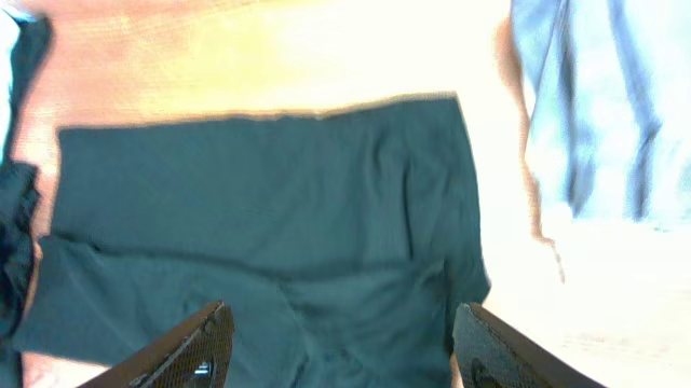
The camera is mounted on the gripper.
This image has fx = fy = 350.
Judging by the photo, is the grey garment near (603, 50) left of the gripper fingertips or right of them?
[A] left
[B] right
B
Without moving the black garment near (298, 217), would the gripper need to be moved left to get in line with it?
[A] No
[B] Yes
B
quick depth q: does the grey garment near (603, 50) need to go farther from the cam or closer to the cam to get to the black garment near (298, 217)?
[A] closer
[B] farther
B
